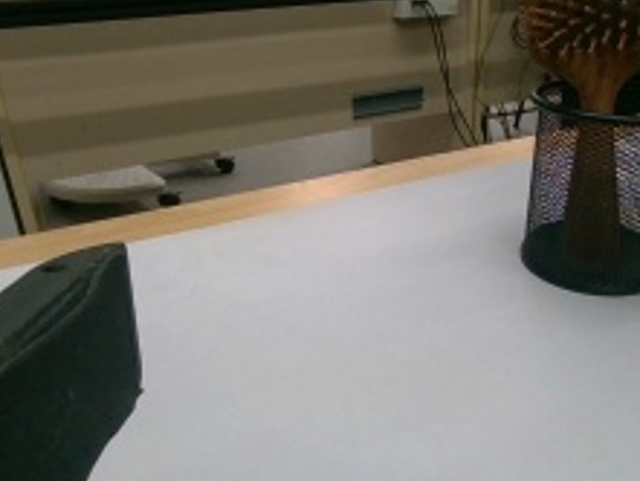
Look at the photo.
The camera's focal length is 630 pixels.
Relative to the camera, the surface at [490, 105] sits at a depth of 177 cm.
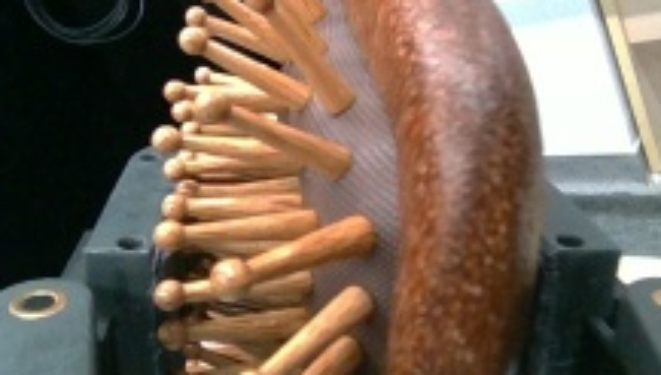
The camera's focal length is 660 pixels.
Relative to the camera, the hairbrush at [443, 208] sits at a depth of 7 cm.
